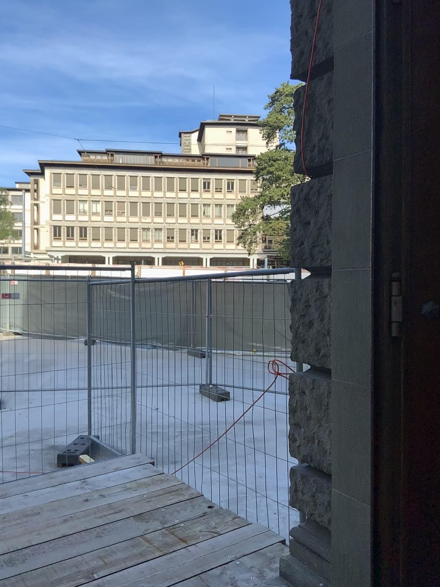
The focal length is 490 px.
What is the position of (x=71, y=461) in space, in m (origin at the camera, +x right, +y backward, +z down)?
(-1.45, -4.78, 1.70)

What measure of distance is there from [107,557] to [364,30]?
9.86 ft

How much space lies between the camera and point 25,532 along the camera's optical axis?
124 inches

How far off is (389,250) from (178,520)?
2439 millimetres

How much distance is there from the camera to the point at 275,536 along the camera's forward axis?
10.4ft

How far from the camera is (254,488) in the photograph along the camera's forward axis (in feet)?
14.5

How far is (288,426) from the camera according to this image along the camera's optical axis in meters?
2.65

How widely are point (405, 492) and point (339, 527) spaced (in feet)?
2.09

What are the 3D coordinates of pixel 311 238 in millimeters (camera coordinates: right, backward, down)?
(464, -2451, -243)

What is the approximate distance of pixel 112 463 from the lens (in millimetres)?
4449

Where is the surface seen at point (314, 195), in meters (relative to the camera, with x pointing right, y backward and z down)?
(0.47, -2.40, -0.45)

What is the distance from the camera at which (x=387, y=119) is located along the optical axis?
1.79 m

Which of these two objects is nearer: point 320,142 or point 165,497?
point 320,142

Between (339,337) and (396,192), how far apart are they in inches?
30.9

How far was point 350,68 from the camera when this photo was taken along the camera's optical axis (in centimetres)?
212

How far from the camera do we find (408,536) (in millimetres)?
1718

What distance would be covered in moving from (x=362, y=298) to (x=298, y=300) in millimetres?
515

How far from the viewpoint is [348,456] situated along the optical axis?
220 centimetres

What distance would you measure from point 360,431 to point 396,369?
46 cm
